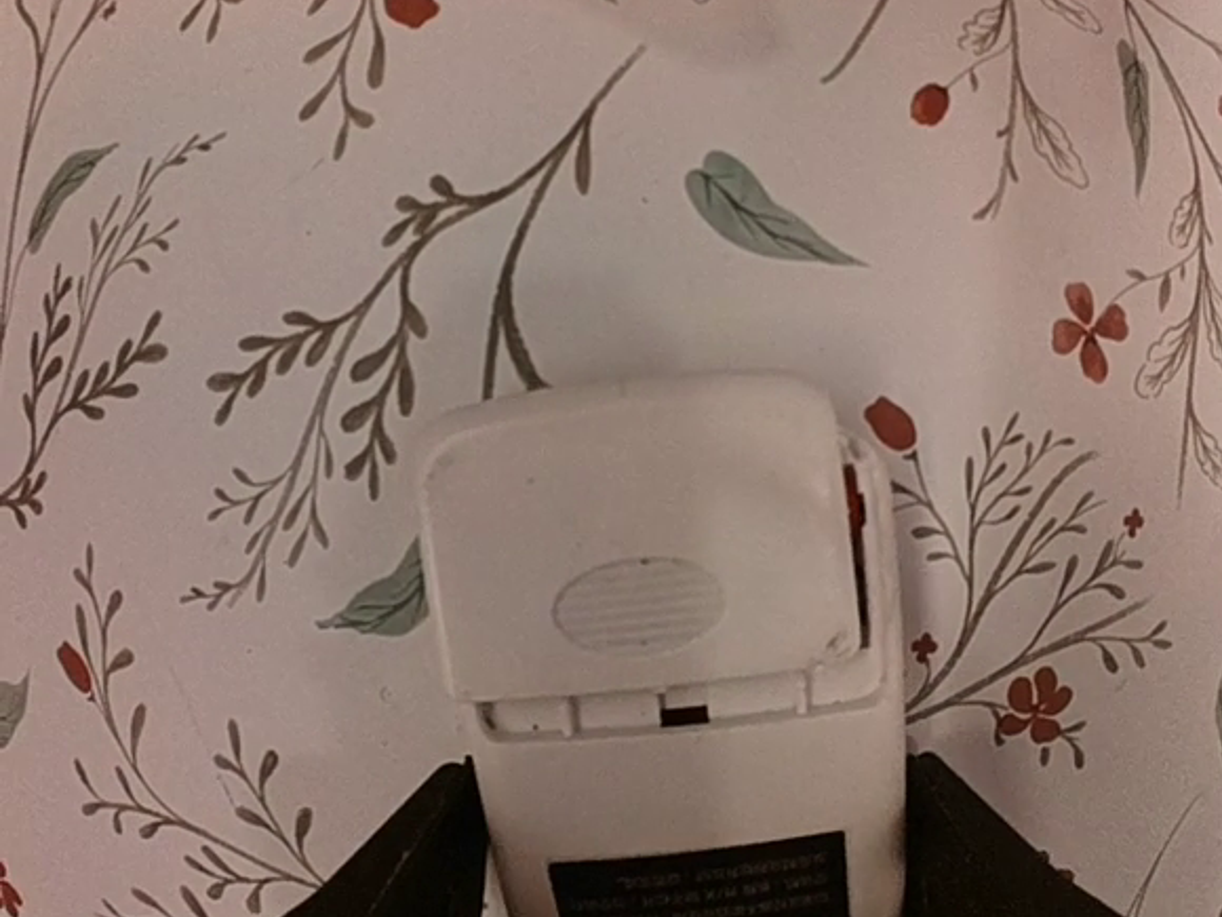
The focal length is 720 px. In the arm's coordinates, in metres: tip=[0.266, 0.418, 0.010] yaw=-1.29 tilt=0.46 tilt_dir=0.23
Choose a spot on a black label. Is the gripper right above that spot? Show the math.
Black label: pixel (784, 886)
Going straight down, the gripper lands at: (686, 799)
Offset right in the image ≈ 0.012 m
Offset up in the image ≈ -0.006 m
Image right, in the arm's axes = (cos(yaw), sin(yaw)) = (cos(-1.29), sin(-1.29)) = (0.277, -0.961)
Image up, in the arm's axes = (-sin(yaw), cos(yaw)) = (0.961, 0.277)
Move = offset right × image right + offset up × image up = 0.012 × (0.277, -0.961) + (-0.006) × (0.961, 0.277) = (-0.002, -0.013) m
Goal = tip + move = (0.266, 0.418) + (-0.002, -0.013) = (0.264, 0.405) m
Length of the move = √((-0.002)² + (-0.013)²) = 0.013 m
Lined up (within 0.02 m)? 0.013 < 0.02, so yes
